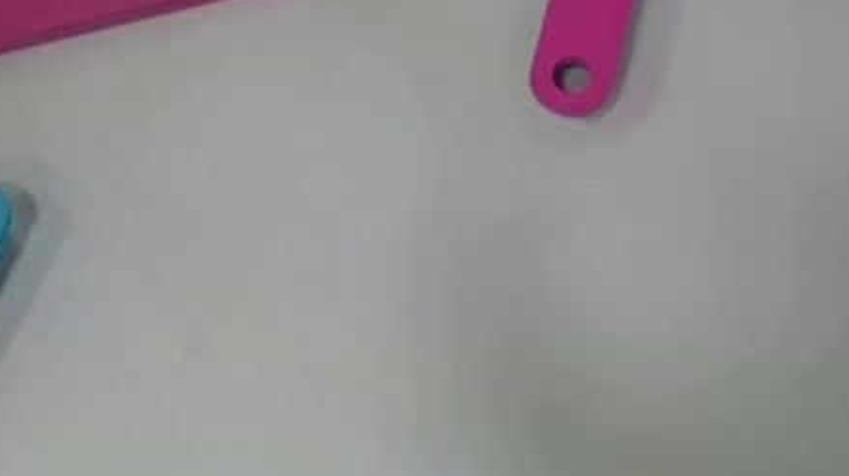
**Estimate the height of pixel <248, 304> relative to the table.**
~0.0 in

